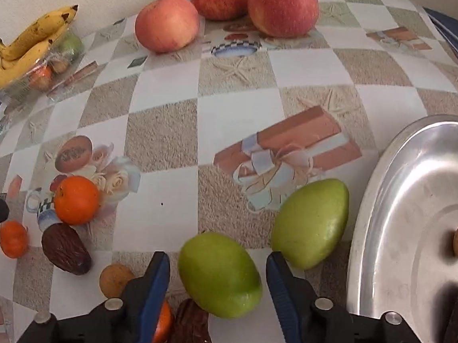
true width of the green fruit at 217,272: 4 cm
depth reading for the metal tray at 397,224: 13 cm
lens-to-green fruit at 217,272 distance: 11 cm
